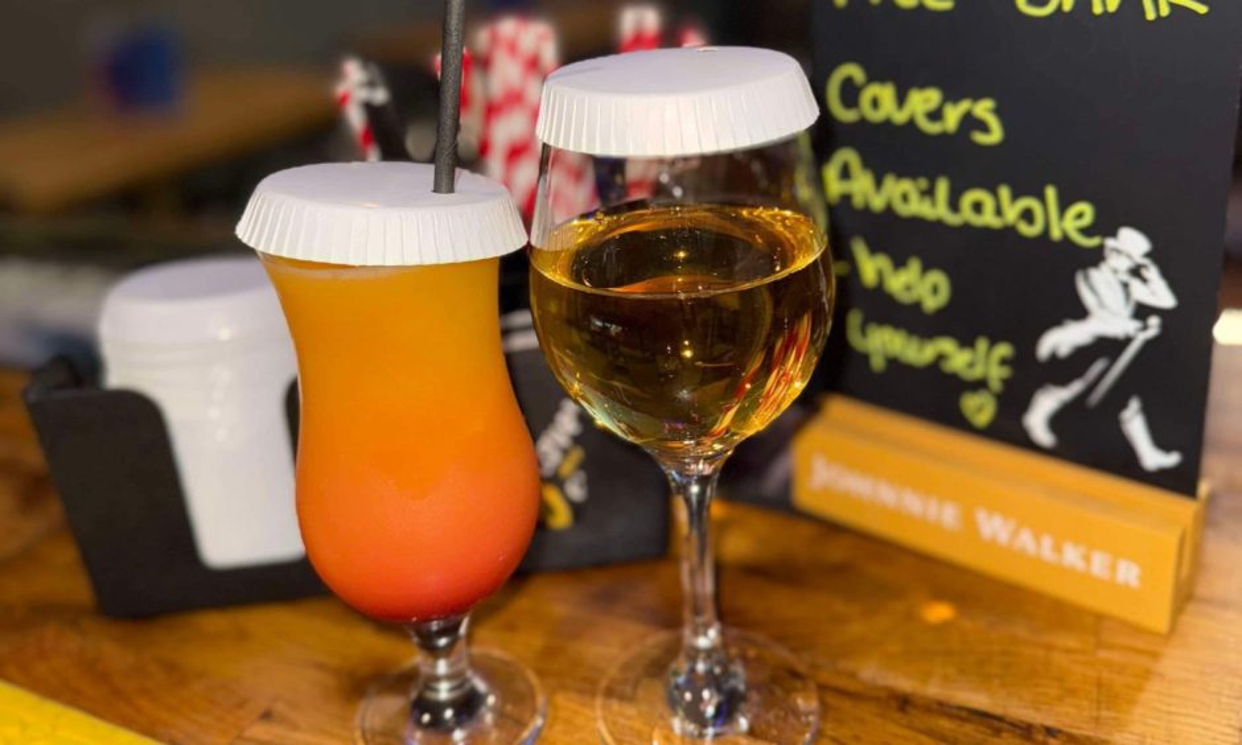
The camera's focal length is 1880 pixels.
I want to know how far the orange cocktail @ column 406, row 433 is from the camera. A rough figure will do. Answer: 554 millimetres
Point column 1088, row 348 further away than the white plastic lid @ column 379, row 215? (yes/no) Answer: Yes
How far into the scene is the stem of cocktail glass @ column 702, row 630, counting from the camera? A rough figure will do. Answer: 601 millimetres
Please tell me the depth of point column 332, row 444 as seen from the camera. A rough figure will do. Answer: 562 millimetres
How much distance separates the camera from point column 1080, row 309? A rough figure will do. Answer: 612 millimetres
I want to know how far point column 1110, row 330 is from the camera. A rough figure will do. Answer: 608 millimetres
